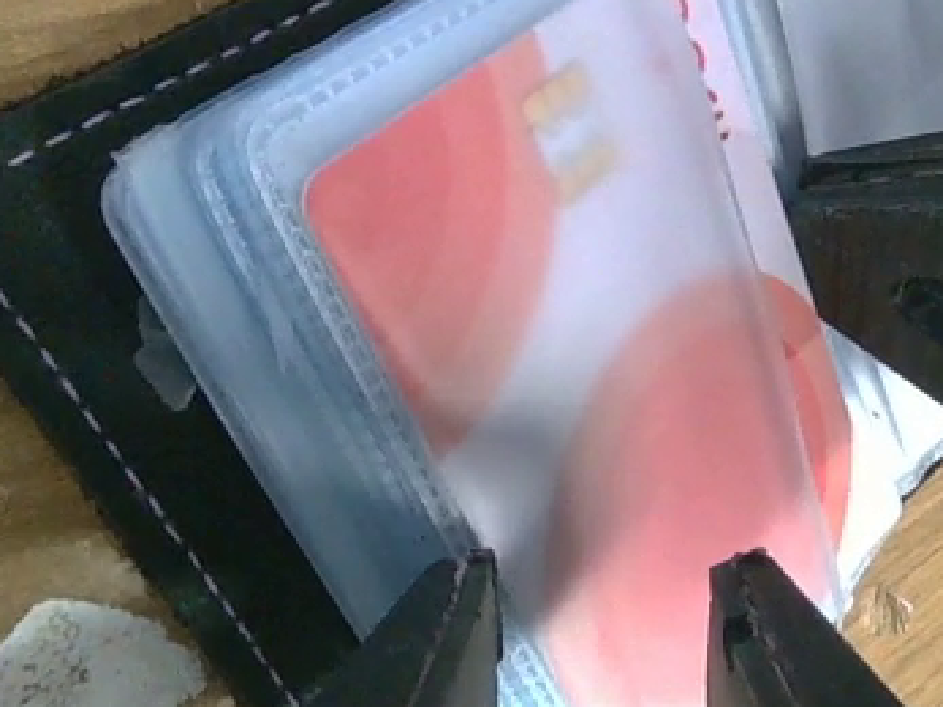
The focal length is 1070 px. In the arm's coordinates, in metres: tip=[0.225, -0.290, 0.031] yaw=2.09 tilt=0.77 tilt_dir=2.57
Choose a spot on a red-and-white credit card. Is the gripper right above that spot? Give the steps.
Red-and-white credit card: at (544, 314)
Where the gripper would land: (547, 595)
Offset right in the picture ≈ 0.001 m
Offset up in the picture ≈ 0.027 m
Picture right, in the arm's axes = (cos(yaw), sin(yaw)) = (cos(2.09), sin(2.09)) = (-0.496, 0.868)
Picture up, in the arm's axes = (-sin(yaw), cos(yaw)) = (-0.868, -0.496)
Move = offset right · picture right + offset up · picture up = 0.001 · (-0.496, 0.868) + 0.027 · (-0.868, -0.496) = (-0.024, -0.013) m
New position = tip + move = (0.225, -0.290) + (-0.024, -0.013) = (0.201, -0.303) m
Length of the move = √((-0.024)² + (-0.013)²) = 0.027 m
Lined up (within 0.02 m)? 0.027 ≥ 0.02, so no
